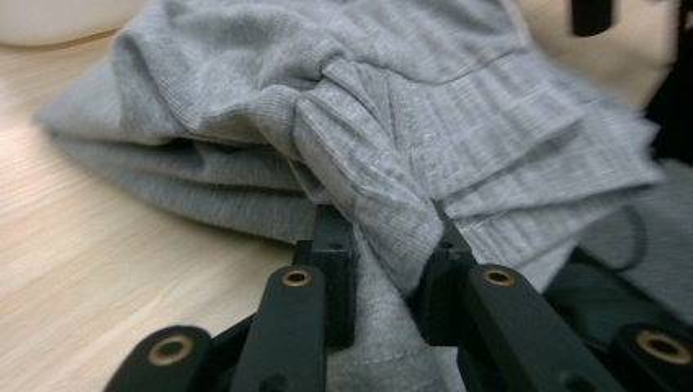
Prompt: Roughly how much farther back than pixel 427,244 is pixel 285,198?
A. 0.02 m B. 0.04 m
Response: A

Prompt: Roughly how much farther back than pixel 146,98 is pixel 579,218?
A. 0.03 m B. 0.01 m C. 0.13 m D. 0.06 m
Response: A

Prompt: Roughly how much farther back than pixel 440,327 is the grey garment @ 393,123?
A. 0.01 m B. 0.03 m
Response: B

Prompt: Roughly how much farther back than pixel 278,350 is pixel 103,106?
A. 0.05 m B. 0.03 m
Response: A

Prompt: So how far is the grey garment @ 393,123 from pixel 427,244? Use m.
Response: 0.04 m

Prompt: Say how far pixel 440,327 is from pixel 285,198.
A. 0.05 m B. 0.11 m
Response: A

